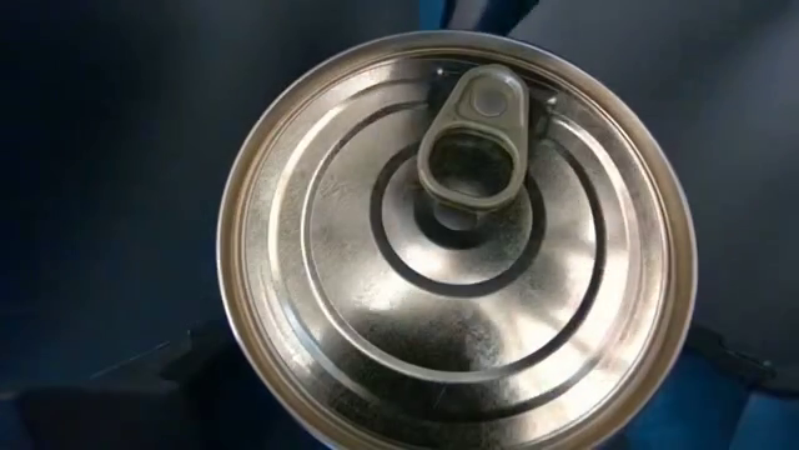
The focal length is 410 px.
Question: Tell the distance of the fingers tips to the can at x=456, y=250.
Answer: 3.3 centimeters

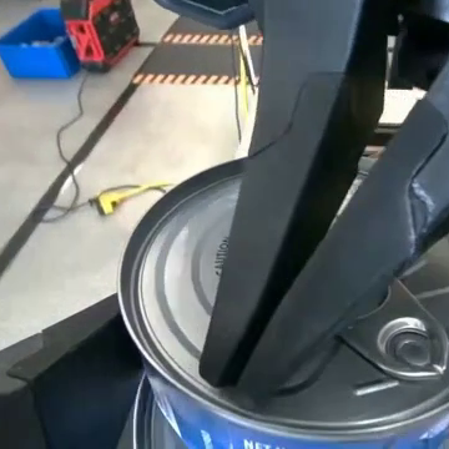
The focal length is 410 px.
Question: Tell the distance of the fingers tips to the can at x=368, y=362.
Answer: 3.5 centimeters

